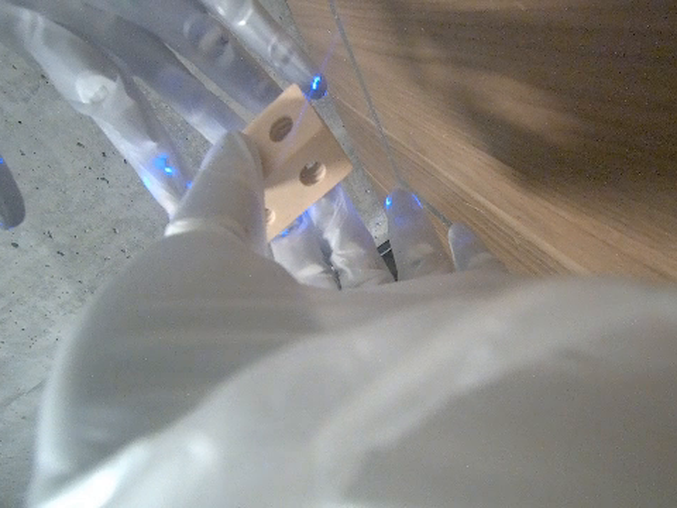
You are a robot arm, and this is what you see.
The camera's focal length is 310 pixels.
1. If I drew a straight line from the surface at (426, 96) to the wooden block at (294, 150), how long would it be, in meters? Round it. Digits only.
0.19
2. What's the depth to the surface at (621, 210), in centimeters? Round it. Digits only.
14
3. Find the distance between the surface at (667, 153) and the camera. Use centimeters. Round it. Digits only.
11
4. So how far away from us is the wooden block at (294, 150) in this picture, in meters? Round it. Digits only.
0.12
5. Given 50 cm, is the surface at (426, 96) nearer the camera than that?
yes
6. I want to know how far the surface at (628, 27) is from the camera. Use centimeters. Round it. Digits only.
10
